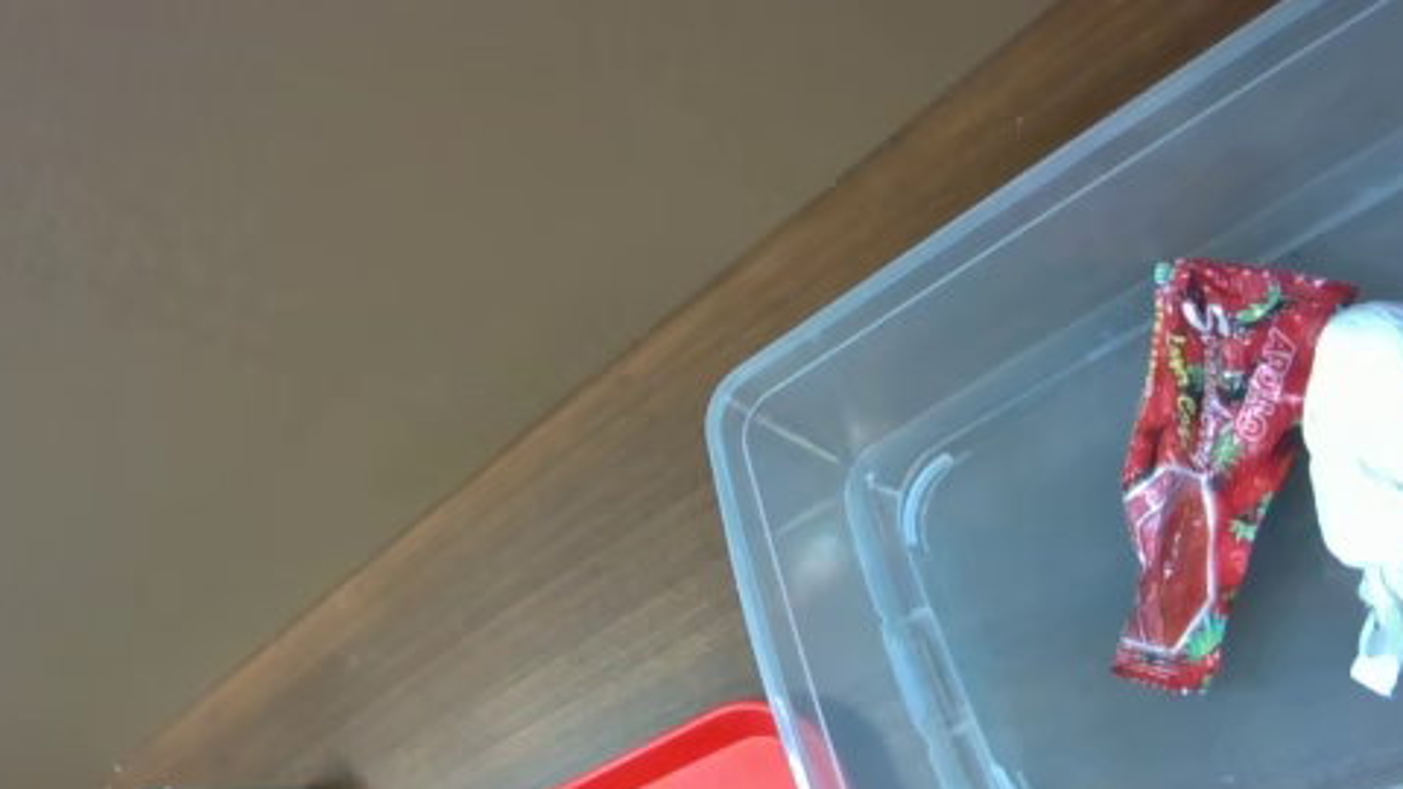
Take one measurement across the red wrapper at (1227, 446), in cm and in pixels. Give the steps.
True span ≈ 13.4 cm
Endpoints: (1184, 691), (1258, 271)
Apparent span = sqrt((1258 - 1184)^2 + (691 - 271)^2) = 426 px
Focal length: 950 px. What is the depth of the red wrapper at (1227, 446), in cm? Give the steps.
Depth = focal length * true span / apparent span = 950 * 13.4 / 426 = 29.9 cm
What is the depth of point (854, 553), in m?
0.378
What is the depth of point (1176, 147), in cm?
27.4
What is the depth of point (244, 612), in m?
0.658
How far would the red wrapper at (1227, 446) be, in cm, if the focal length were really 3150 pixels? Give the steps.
Depth = focal length * true span / apparent span = 3150 * 13.4 / 426 = 99.1 cm
